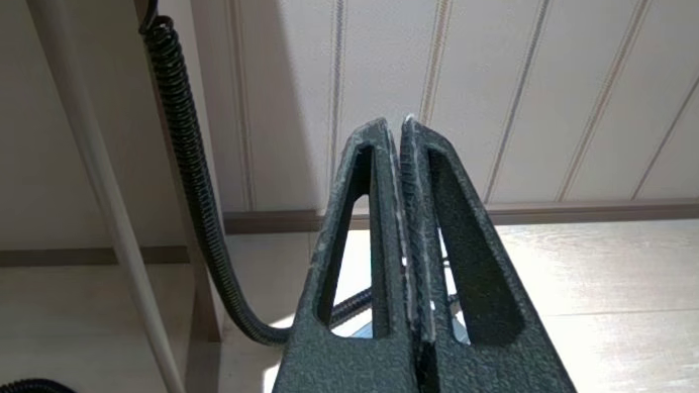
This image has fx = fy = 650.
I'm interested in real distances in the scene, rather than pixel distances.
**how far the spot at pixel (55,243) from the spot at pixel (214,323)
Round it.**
Roughly 31 cm

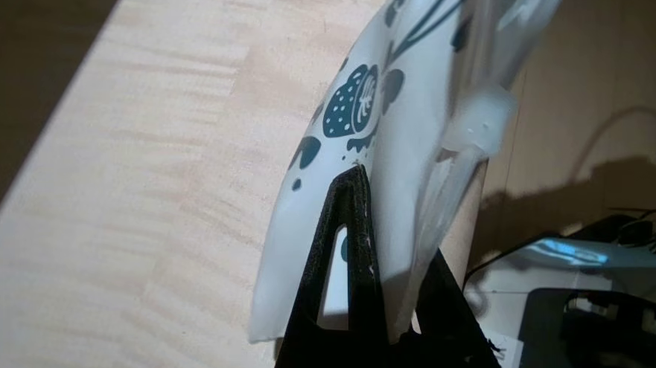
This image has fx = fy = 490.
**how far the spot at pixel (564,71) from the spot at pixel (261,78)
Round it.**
Roughly 107 cm

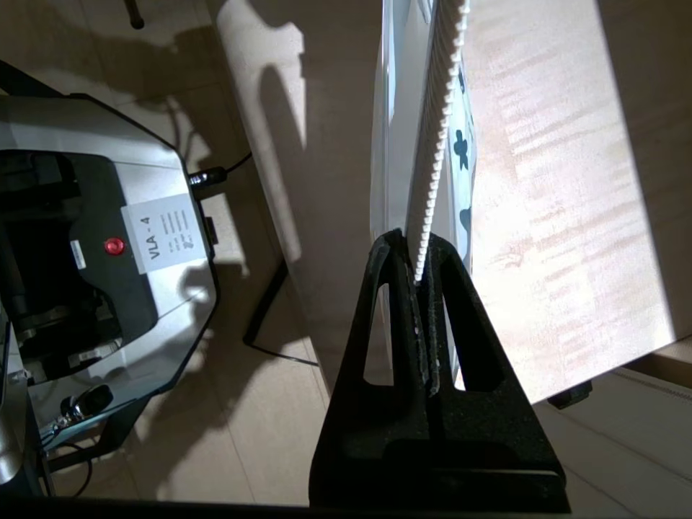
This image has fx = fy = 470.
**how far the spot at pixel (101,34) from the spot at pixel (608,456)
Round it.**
Roughly 118 cm

